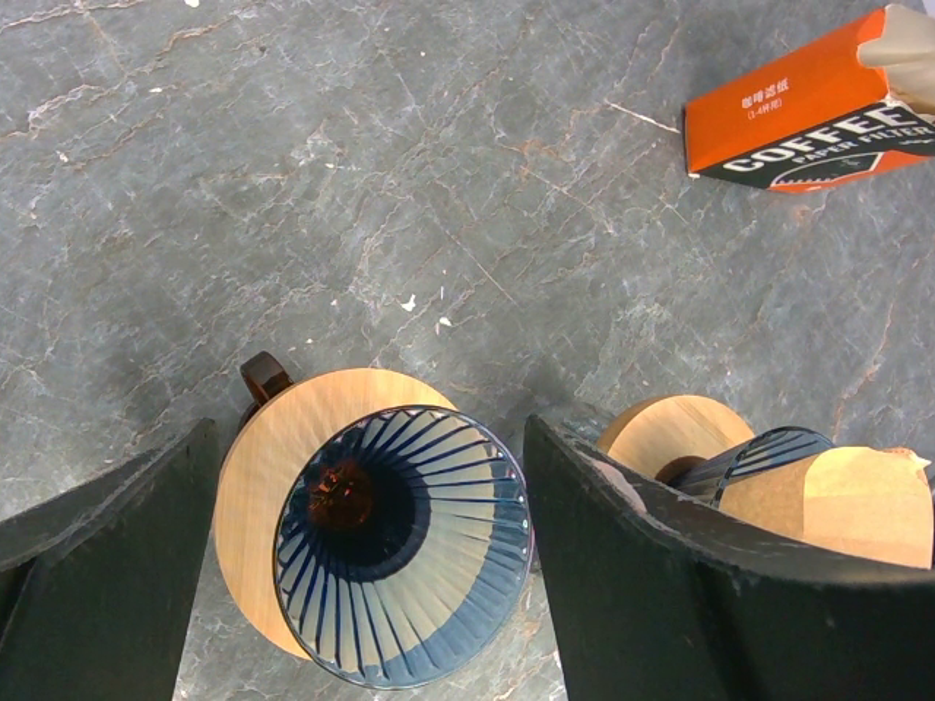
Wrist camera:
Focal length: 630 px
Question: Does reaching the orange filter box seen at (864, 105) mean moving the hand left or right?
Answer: right

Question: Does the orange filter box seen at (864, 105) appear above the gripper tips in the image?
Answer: yes

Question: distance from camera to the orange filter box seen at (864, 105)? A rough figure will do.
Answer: 346 mm

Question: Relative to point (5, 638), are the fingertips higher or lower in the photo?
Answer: higher

